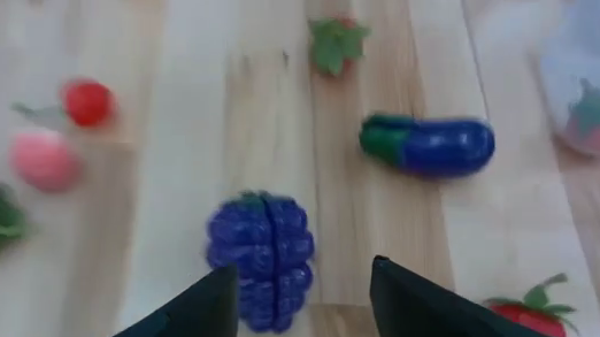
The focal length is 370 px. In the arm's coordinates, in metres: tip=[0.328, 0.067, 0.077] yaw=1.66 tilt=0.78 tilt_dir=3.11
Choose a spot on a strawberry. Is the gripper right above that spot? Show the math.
Strawberry: pixel (538, 314)
Where the gripper would land: (277, 307)
Offset right in the image ≈ 0.125 m
Offset up in the image ≈ 0.000 m
Image right, in the arm's axes = (cos(yaw), sin(yaw)) = (cos(1.66), sin(1.66)) = (-0.089, 0.996)
Image up, in the arm's axes = (-sin(yaw), cos(yaw)) = (-0.996, -0.089)
Move = offset right × image right + offset up × image up = 0.125 × (-0.089, 0.996) + 0.000 × (-0.996, -0.089) = (-0.011, 0.124) m
New position = tip + move = (0.328, 0.067) + (-0.011, 0.124) = (0.317, 0.191) m
Distance to move = √((-0.011)² + 0.124²) = 0.124 m
Lined up (within 0.02 m)? 0.124 ≥ 0.02, so no
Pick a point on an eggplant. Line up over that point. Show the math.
Eggplant: pixel (441, 148)
Where the gripper would land: (277, 307)
Offset right in the image ≈ 0.091 m
Offset up in the image ≈ 0.086 m
Image right, in the arm's axes = (cos(yaw), sin(yaw)) = (cos(1.66), sin(1.66)) = (-0.089, 0.996)
Image up, in the arm's axes = (-sin(yaw), cos(yaw)) = (-0.996, -0.089)
Move = offset right × image right + offset up × image up = 0.091 × (-0.089, 0.996) + 0.086 × (-0.996, -0.089) = (-0.094, 0.083) m
New position = tip + move = (0.328, 0.067) + (-0.094, 0.083) = (0.234, 0.150) m
Distance to move = √((-0.094)² + 0.083²) = 0.125 m
Already lined up (within 0.02 m)? 0.125 ≥ 0.02, so no
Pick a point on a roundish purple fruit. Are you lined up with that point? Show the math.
Roundish purple fruit: pixel (260, 236)
Where the gripper would land: (277, 307)
Offset right in the image ≈ -0.009 m
Offset up in the image ≈ 0.026 m
Image right, in the arm's axes = (cos(yaw), sin(yaw)) = (cos(1.66), sin(1.66)) = (-0.089, 0.996)
Image up, in the arm's axes = (-sin(yaw), cos(yaw)) = (-0.996, -0.089)
Move = offset right × image right + offset up × image up = -0.009 × (-0.089, 0.996) + 0.026 × (-0.996, -0.089) = (-0.025, -0.011) m
New position = tip + move = (0.328, 0.067) + (-0.025, -0.011) = (0.303, 0.056) m
Distance to move = √((-0.025)² + (-0.011)²) = 0.027 m
Lined up (within 0.02 m)? 0.027 ≥ 0.02, so no
